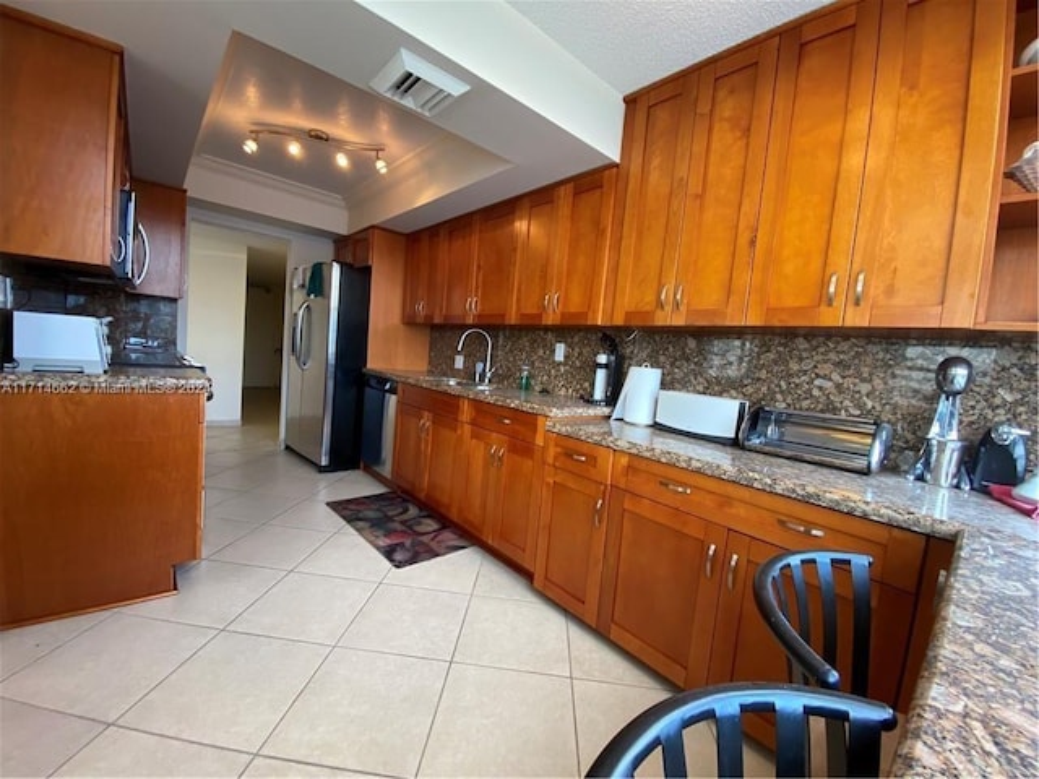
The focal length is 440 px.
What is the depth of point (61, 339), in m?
1.76
